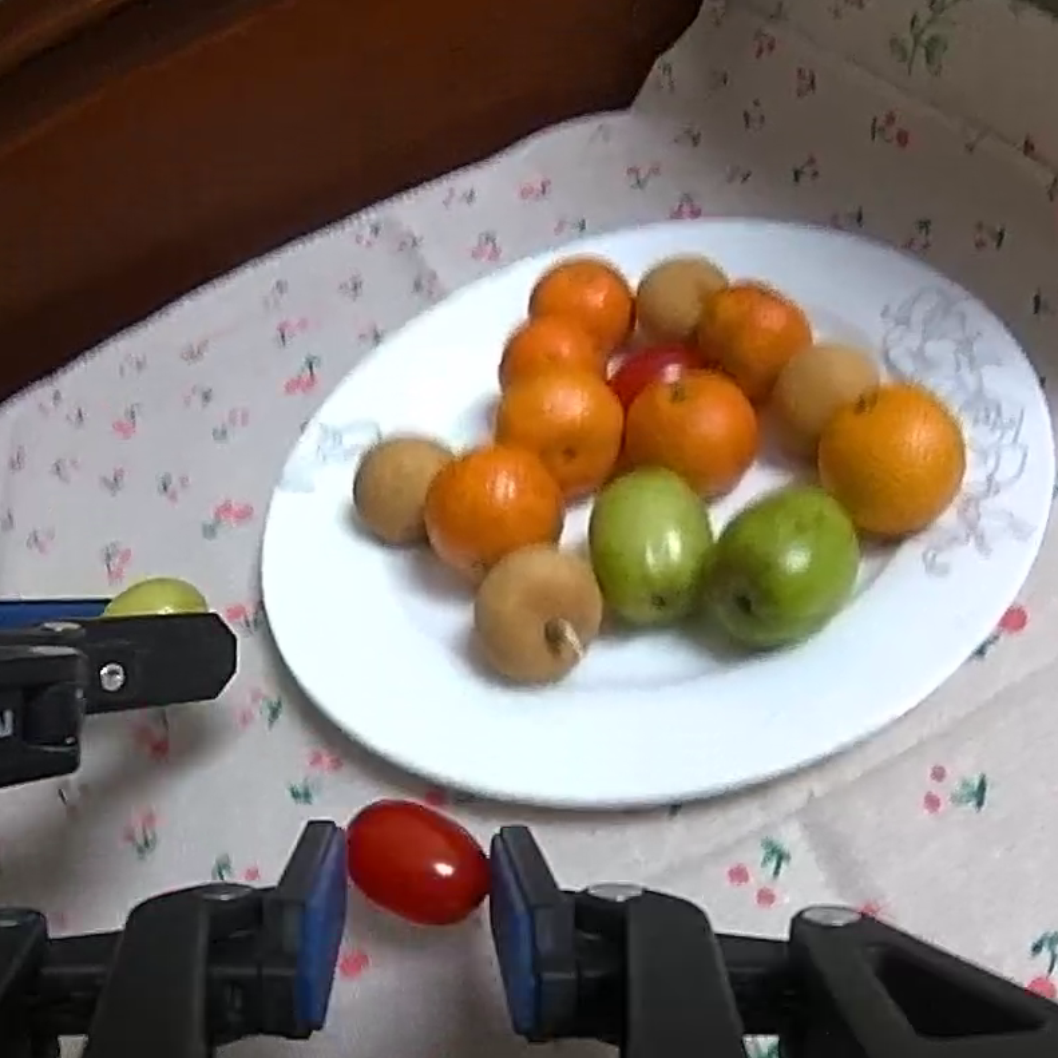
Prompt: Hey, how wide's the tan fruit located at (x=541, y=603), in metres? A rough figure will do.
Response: ~0.03 m

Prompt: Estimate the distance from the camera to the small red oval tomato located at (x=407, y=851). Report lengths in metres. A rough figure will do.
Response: ~0.15 m

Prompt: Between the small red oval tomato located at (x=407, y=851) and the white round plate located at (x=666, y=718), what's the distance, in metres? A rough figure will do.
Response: ~0.07 m

